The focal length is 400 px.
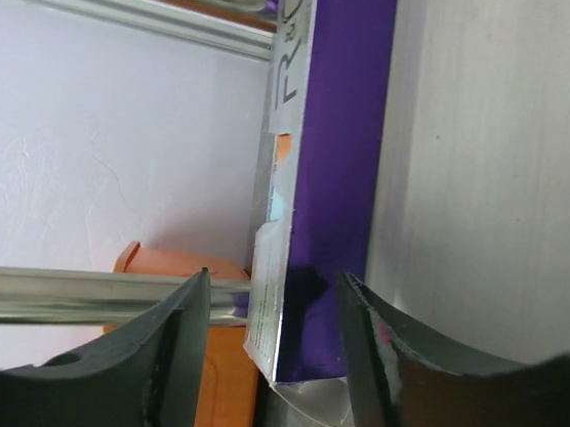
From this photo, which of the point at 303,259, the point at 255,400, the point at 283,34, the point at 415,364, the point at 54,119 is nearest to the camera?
the point at 415,364

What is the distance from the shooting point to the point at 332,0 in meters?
0.15

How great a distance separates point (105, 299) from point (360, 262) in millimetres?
116

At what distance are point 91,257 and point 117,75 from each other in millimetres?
266

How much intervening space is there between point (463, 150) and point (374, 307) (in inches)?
2.41

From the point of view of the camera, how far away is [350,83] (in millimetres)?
158

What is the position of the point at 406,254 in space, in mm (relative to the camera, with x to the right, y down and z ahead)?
(45, 15, 149)

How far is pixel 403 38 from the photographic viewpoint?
16.2 centimetres

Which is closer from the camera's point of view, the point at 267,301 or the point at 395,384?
the point at 395,384

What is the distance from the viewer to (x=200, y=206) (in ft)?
2.05

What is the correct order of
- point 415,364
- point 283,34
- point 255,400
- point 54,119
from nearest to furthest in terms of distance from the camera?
point 415,364 → point 283,34 → point 255,400 → point 54,119

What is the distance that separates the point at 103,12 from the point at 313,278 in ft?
1.81

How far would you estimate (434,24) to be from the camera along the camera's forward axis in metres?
0.15

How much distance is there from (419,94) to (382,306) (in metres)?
0.09

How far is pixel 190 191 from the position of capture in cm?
61.8

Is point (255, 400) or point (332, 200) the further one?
point (255, 400)

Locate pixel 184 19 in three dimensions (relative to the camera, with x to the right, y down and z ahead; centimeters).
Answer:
(-14.3, -27.4, 56.9)

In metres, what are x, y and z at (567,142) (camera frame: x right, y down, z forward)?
(0.069, -0.017, 0.099)

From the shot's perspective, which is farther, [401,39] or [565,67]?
[401,39]

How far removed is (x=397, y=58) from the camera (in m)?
0.16

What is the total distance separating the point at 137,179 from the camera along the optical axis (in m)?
0.59

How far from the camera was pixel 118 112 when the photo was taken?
574 millimetres
